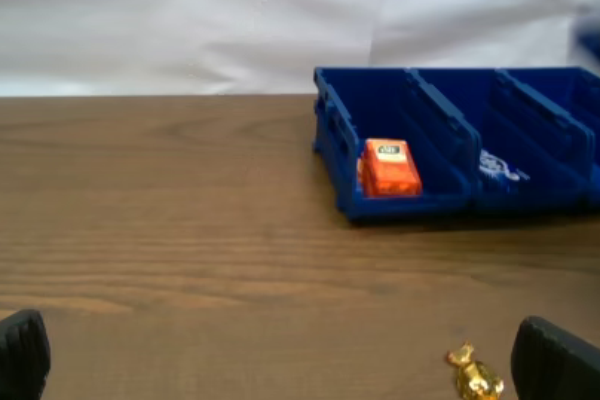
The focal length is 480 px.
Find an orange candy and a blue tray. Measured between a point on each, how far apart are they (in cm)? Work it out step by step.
Orange candy: at (388, 173), depth ≈ 38.9 cm
Blue tray: at (545, 118), depth ≈ 42.4 cm
Offset across the image ≈ 15.7 cm
Depth offset = 42.4 − 38.9 = 3.5 cm
Total distance = √(offset across the image² + depth offset²) = √(15.7² + 3.5²) = 16.1 cm
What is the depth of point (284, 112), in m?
0.586
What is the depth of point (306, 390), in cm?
27.6
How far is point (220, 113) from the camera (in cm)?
57.8
